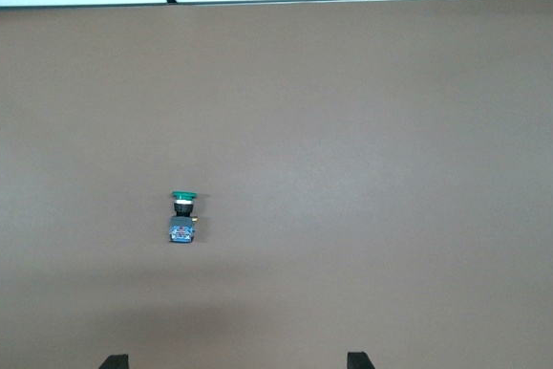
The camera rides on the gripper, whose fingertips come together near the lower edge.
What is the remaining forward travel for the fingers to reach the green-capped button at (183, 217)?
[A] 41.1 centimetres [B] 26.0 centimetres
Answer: A
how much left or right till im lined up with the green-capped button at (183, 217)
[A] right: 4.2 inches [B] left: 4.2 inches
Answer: B
